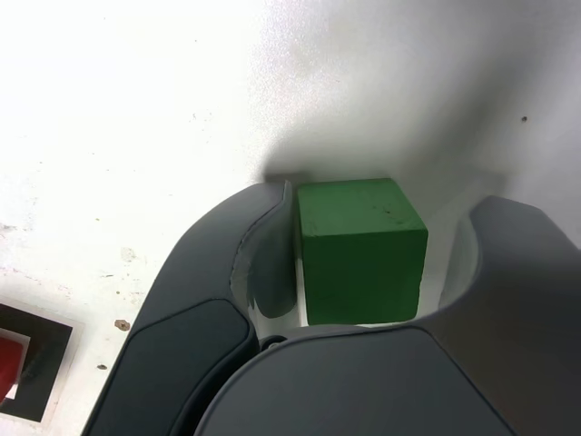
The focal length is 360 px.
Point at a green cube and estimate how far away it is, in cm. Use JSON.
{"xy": [364, 235], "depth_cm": 10.8}
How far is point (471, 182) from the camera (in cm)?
14.6
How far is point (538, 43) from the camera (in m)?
0.12
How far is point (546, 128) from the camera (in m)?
0.14
